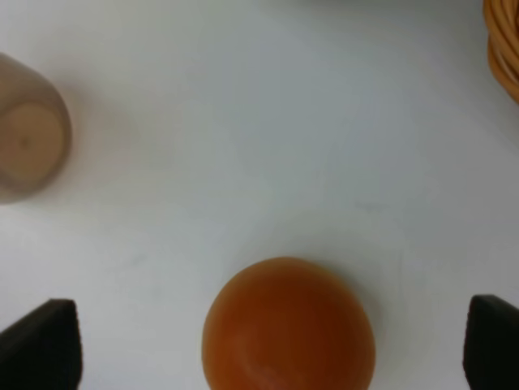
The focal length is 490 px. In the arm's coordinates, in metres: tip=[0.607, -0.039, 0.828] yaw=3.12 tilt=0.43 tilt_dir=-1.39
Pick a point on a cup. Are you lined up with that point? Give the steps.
Cup: at (28, 139)
Going straight down, the gripper lands at: (287, 285)
Offset right in the image ≈ -0.101 m
Offset up in the image ≈ 0.056 m
Image right, in the arm's axes = (cos(yaw), sin(yaw)) = (cos(3.12), sin(3.12)) = (-1.000, 0.022)
Image up, in the arm's axes = (-sin(yaw), cos(yaw)) = (-0.022, -1.000)
Move = offset right × image right + offset up × image up = -0.101 × (-1.000, 0.022) + 0.056 × (-0.022, -1.000) = (0.100, -0.058) m
New position = tip + move = (0.607, -0.039) + (0.100, -0.058) = (0.707, -0.097) m
Length of the move = √(0.100² + (-0.058)²) = 0.116 m
Lined up (within 0.02 m)? 0.116 ≥ 0.02, so no
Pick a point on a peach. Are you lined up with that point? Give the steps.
Peach: at (288, 324)
Going straight down, the gripper lands at: (287, 285)
Offset right in the image ≈ 0.001 m
Offset up in the image ≈ -0.013 m
Image right, in the arm's axes = (cos(yaw), sin(yaw)) = (cos(3.12), sin(3.12)) = (-1.000, 0.022)
Image up, in the arm's axes = (-sin(yaw), cos(yaw)) = (-0.022, -1.000)
Move = offset right × image right + offset up × image up = 0.001 × (-1.000, 0.022) + (-0.013) × (-0.022, -1.000) = (-0.001, 0.013) m
New position = tip + move = (0.607, -0.039) + (-0.001, 0.013) = (0.606, -0.026) m
Length of the move = √((-0.001)² + 0.013²) = 0.013 m
Lined up (within 0.02 m)? 0.013 < 0.02, so yes
